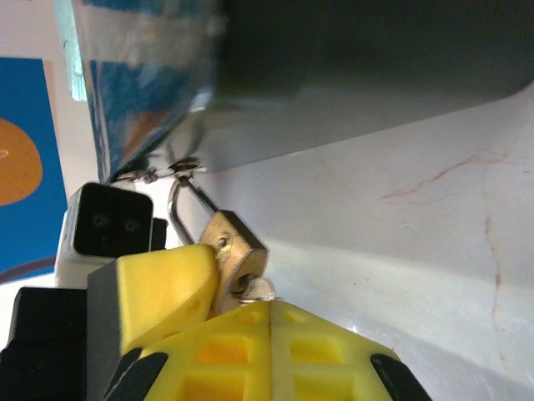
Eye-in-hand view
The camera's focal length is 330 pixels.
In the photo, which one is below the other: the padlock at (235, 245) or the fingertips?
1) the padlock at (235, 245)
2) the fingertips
2
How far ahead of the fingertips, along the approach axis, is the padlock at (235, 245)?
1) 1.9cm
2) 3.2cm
1
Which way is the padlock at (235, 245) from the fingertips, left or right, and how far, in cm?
left 1.1cm
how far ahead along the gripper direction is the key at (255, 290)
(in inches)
0.5in
